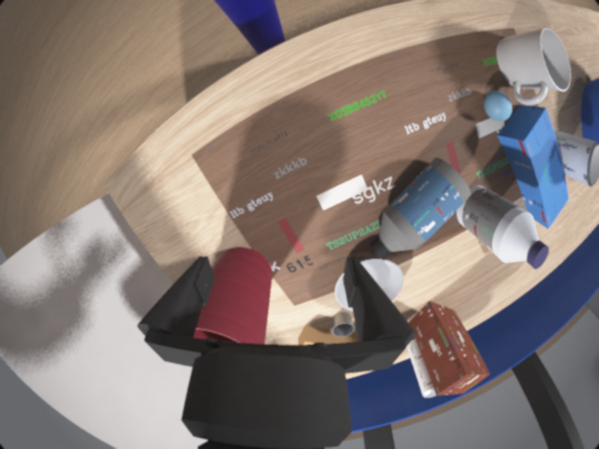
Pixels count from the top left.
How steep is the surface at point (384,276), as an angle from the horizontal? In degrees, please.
1
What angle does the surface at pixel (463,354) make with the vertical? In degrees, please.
0
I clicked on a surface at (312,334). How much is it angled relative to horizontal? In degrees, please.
90
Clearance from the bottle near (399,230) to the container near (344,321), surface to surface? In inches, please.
5
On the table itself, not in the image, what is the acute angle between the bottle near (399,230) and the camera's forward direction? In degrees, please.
37
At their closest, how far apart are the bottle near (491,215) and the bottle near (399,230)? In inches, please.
1
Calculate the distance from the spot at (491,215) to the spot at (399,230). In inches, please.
5
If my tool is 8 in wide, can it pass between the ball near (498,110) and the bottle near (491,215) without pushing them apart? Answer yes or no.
No.
